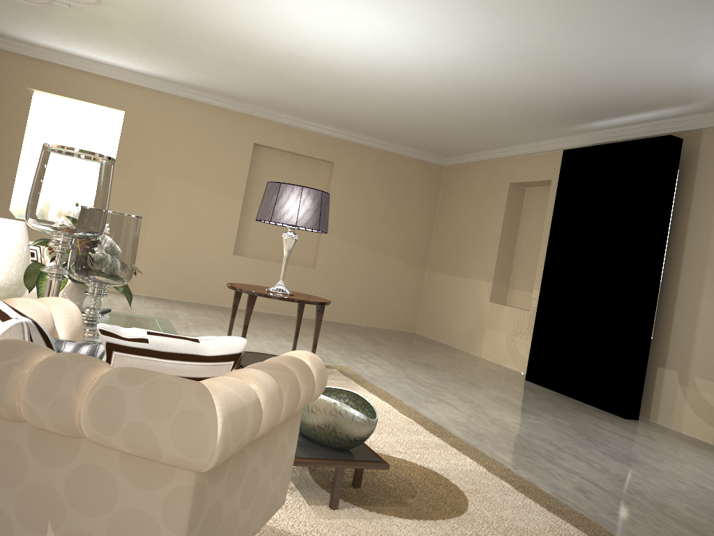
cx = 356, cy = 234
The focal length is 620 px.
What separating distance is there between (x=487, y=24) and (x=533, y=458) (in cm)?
251

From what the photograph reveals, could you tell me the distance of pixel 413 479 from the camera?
235cm

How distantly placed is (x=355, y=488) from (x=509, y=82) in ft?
11.7

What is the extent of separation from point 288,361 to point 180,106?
609 centimetres

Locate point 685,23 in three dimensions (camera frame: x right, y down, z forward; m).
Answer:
(1.77, -1.14, 3.33)

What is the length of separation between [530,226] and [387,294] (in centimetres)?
213

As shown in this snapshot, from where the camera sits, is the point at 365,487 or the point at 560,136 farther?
the point at 560,136

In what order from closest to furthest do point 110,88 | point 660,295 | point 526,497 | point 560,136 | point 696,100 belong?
point 526,497 < point 696,100 < point 660,295 < point 560,136 < point 110,88

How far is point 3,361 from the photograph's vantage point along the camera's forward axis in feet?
3.37

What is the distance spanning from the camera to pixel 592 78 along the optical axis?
4.39m

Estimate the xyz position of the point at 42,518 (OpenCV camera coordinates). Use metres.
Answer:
(-0.52, 0.47, 1.03)

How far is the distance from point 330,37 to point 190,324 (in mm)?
2679

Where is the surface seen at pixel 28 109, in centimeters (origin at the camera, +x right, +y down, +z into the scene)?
(-338, -129, 635)

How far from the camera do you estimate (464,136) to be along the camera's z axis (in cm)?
685

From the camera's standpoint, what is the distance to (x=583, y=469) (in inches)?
117

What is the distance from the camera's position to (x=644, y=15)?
3315mm

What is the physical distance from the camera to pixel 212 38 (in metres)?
5.05

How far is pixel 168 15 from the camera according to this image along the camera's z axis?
15.4 ft

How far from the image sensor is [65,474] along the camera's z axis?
1028 millimetres

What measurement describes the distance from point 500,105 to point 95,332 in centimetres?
414

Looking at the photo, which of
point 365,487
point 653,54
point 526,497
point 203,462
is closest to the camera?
point 203,462

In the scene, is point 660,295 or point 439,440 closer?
point 439,440

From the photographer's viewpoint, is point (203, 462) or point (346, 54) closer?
point (203, 462)
